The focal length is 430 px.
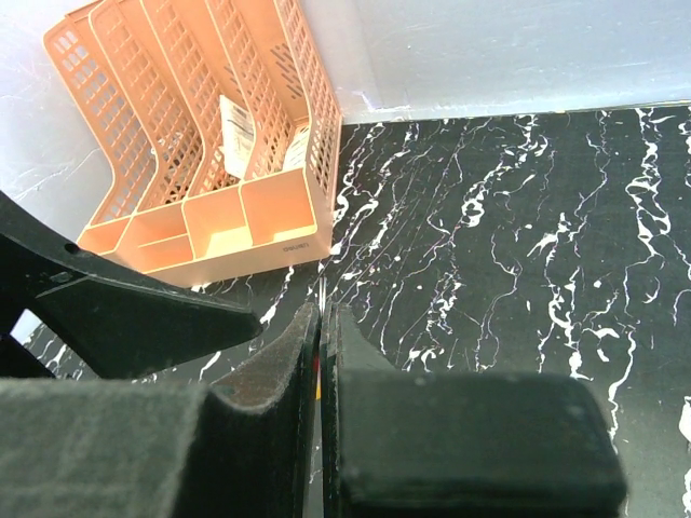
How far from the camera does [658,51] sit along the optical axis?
17.99 inches

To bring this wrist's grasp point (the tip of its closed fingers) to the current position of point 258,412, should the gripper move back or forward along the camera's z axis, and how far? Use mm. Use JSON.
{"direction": "back", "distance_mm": 106}

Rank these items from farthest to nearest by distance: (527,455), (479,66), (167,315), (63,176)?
1. (63,176)
2. (479,66)
3. (167,315)
4. (527,455)

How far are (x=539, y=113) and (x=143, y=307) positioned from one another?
20.83 inches

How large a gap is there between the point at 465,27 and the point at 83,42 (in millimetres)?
537

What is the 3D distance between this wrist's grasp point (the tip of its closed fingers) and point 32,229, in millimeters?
115

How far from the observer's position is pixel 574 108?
0.515m

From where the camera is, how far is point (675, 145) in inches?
16.77

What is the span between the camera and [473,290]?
0.398 m

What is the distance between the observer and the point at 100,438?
0.101 feet

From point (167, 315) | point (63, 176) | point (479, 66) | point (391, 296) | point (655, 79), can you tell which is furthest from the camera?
point (63, 176)

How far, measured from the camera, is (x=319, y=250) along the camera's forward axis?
1.602 feet

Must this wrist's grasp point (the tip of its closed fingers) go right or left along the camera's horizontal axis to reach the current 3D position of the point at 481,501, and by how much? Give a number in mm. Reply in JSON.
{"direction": "right", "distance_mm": 17}

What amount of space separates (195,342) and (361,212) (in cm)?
36.5

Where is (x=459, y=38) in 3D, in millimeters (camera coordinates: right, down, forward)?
(144, -287, 537)

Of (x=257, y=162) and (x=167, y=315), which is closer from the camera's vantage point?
(x=167, y=315)

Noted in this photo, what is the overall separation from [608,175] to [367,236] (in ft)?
0.849

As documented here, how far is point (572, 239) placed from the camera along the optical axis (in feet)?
1.302

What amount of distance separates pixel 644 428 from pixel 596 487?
1.061 ft

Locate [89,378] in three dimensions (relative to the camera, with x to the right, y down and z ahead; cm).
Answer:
(-30.8, 13.8, 50.4)

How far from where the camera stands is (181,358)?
0.623 ft

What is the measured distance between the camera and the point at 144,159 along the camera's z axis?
2.224 feet

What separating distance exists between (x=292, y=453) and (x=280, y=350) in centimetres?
3.4

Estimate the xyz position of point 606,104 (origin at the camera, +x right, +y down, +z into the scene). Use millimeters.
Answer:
(310, -189, 500)

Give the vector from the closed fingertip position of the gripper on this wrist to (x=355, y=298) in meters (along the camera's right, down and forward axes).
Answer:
(0.018, 0.020, 0.292)

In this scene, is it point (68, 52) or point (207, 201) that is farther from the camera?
point (68, 52)
